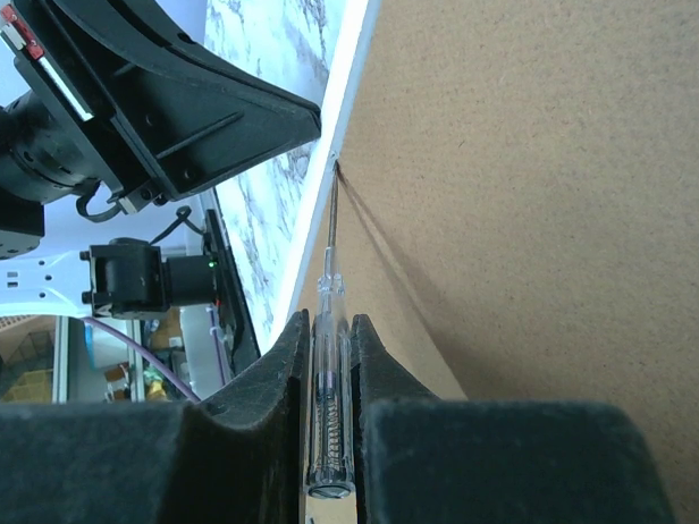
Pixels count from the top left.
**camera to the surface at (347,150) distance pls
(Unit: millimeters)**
about 195 millimeters

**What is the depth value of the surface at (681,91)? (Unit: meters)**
about 0.077 meters

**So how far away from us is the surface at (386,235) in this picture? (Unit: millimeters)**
about 173 millimeters

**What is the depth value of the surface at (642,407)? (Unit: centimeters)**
about 8.8 centimeters

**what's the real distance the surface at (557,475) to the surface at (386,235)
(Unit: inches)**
about 5.7 inches

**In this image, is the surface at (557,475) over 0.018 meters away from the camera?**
yes

